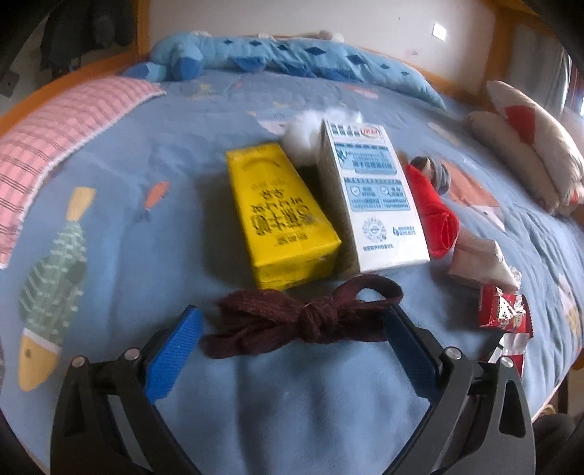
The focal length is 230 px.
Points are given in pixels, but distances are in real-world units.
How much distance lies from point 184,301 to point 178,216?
3.09 inches

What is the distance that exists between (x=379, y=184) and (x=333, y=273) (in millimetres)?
65

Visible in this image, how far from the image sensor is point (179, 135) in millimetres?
281

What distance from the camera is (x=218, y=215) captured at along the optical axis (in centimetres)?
17.8

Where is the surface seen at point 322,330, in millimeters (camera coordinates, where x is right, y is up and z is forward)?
(16, -44, 109)

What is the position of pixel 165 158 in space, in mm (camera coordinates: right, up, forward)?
(-159, 107, 233)

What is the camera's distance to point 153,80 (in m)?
0.583

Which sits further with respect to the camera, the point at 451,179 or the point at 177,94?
the point at 177,94

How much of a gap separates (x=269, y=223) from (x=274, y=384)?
9.1 cm

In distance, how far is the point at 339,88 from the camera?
0.624 meters

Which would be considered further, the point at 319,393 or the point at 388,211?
the point at 388,211

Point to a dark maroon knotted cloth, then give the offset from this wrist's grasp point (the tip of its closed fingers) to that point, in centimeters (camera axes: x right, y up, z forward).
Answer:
(307,320), offset (0.7, -0.3, -2.5)

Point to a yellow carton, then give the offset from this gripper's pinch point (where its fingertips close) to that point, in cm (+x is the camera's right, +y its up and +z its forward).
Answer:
(279, 216), offset (-0.7, 5.1, 0.0)

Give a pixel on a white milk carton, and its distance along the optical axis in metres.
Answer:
(372, 197), 0.127 metres

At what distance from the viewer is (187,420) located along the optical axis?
0.276 ft

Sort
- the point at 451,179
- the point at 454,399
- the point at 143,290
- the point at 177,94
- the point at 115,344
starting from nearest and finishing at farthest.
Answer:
the point at 454,399
the point at 115,344
the point at 143,290
the point at 451,179
the point at 177,94

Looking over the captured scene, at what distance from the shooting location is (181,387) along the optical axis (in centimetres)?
9.6

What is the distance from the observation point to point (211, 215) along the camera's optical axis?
0.178 m

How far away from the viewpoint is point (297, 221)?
0.422 ft

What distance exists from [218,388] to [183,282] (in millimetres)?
73
